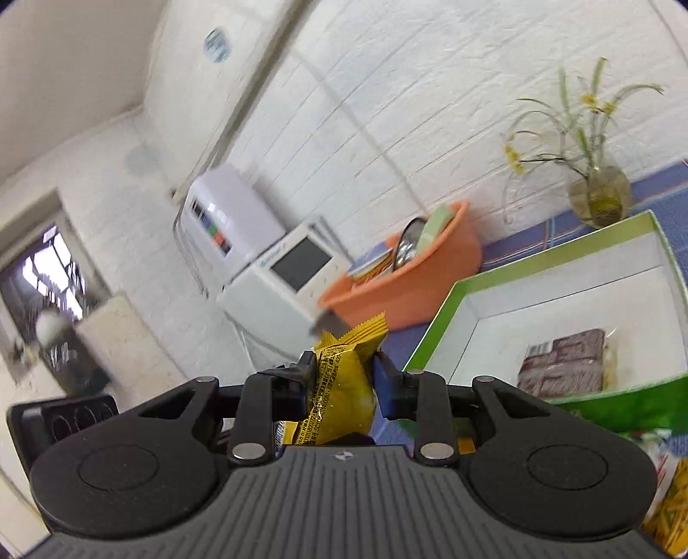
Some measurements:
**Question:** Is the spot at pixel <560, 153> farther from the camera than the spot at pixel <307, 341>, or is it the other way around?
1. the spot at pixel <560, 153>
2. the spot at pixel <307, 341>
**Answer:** 2. the spot at pixel <307, 341>

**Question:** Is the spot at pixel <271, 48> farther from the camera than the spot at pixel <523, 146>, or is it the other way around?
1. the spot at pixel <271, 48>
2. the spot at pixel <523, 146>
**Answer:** 1. the spot at pixel <271, 48>

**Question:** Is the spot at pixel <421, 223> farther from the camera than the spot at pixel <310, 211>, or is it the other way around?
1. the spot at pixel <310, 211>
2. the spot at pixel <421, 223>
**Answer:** 1. the spot at pixel <310, 211>

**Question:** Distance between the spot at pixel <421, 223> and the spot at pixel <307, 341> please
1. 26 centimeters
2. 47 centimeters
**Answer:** 2. 47 centimeters

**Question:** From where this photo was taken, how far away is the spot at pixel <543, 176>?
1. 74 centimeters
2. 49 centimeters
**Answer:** 2. 49 centimeters

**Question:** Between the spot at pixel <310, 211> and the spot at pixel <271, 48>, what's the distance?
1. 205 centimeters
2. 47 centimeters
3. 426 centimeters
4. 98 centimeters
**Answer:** 2. 47 centimeters

